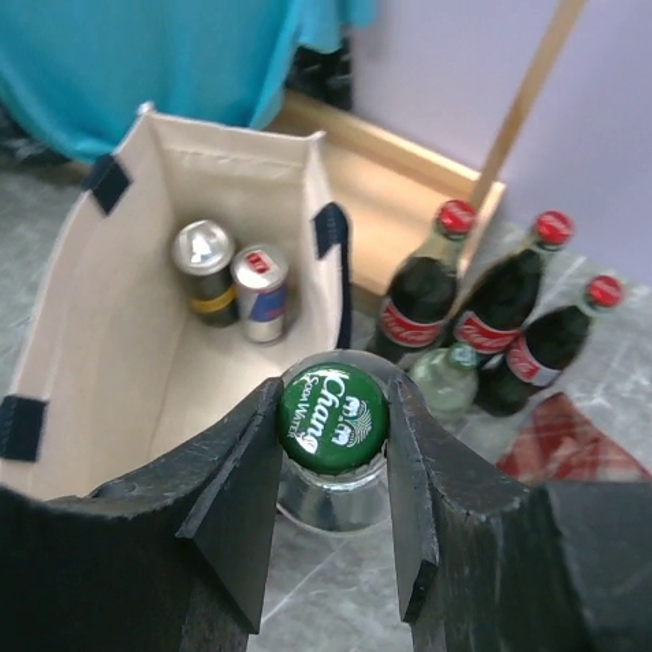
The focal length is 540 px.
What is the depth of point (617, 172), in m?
0.626
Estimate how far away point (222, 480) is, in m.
0.080
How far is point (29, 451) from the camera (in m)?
0.315
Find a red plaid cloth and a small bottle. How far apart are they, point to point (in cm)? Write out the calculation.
Red plaid cloth: pixel (559, 444), depth: about 59.1 cm
Small bottle: pixel (444, 372), depth: about 47.7 cm
Difference across the image: about 17.2 cm
Depth difference = 59.1 - 47.7 = 11.4 cm
Distance = sqrt(difference across the image^2 + depth difference^2) = sqrt(17.2^2 + 11.4^2) = 20.6 cm
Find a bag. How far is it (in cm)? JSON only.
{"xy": [122, 376], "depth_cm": 47.5}
